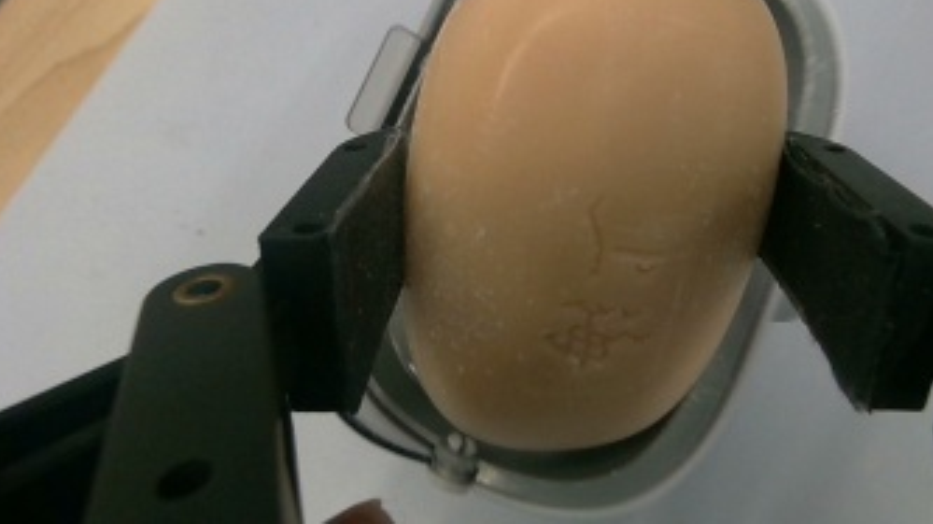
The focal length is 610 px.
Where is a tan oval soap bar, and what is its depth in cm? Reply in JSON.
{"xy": [600, 121], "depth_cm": 8.2}
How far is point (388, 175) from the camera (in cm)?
9.3
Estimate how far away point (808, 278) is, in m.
0.091
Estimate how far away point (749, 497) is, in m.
0.161
